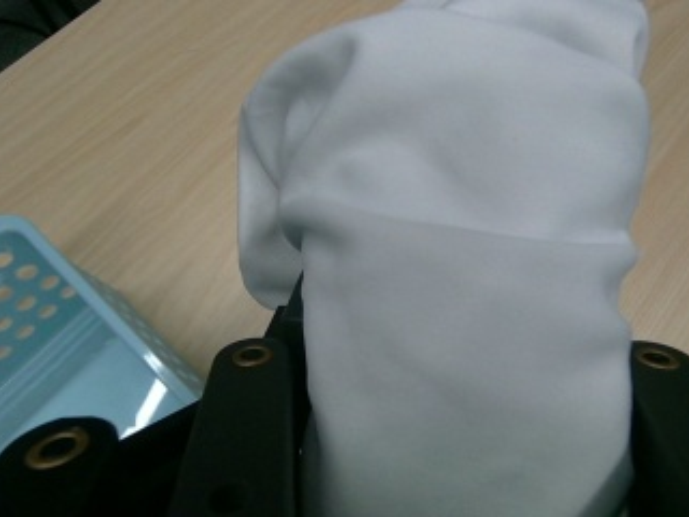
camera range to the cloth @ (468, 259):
6.2 centimetres
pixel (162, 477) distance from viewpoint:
7.2 centimetres
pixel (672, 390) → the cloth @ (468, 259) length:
3.7 centimetres
